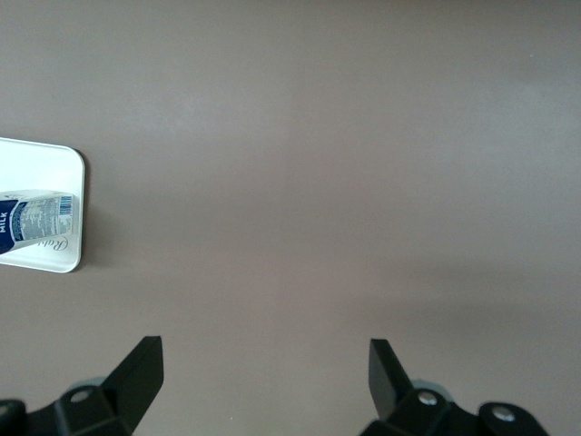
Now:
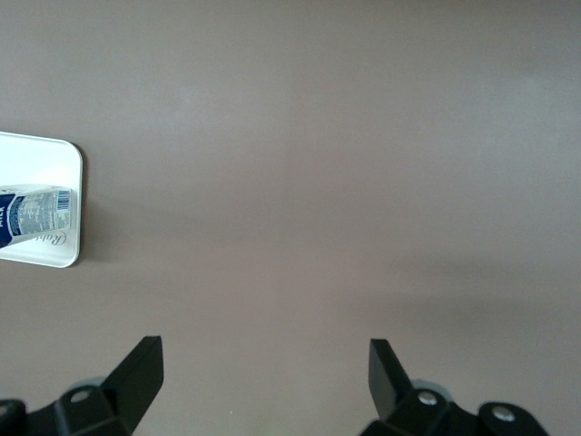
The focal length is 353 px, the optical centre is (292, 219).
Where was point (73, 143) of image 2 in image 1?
[76, 149]
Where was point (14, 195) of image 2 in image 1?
[16, 201]
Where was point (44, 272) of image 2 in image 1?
[45, 277]
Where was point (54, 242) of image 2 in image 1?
[56, 248]
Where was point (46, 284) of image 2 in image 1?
[48, 289]
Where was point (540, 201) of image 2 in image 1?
[539, 207]
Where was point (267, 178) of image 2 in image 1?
[268, 184]
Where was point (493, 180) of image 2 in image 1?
[492, 186]
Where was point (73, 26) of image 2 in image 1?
[76, 34]
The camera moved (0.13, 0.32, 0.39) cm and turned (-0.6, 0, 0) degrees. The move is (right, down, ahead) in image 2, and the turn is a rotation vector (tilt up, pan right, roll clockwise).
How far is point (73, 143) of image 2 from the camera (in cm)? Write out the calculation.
Same point in image 1: (76, 149)
Lens distortion: small
With the camera's turn undone = (76, 149) rotated by (0.6, 0, 0) degrees = (76, 145)
Disparity in x = 76 - 73 = 3 px, too small to triangulate
Depth by eye ≈ 58.3 cm
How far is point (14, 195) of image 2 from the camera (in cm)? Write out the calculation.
Same point in image 1: (16, 201)
Lens distortion: small
With the camera's turn undone = (16, 201) rotated by (0.6, 0, 0) degrees = (16, 197)
Disparity in x = 16 - 14 = 2 px, too small to triangulate
Depth by eye ≈ 49.3 cm
